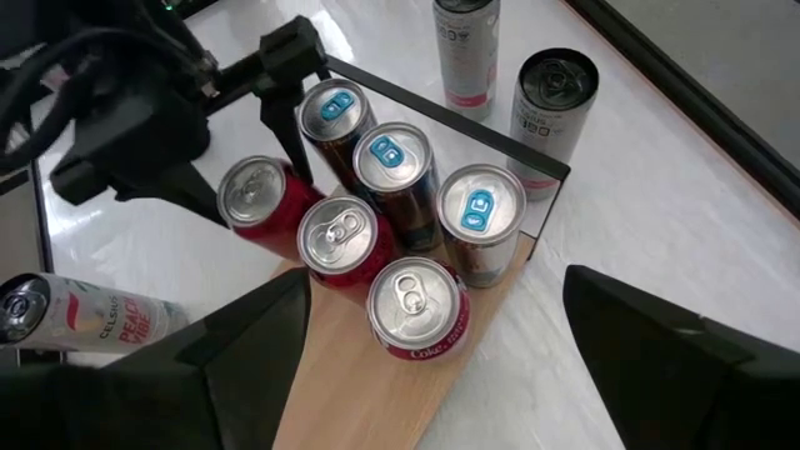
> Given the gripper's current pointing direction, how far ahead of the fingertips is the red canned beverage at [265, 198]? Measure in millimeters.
174
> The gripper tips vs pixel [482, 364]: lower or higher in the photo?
higher
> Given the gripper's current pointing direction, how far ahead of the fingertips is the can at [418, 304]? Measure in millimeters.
111
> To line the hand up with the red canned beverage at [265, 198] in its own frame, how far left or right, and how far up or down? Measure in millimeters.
103 to the left, 26 down
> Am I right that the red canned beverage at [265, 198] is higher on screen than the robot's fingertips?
yes
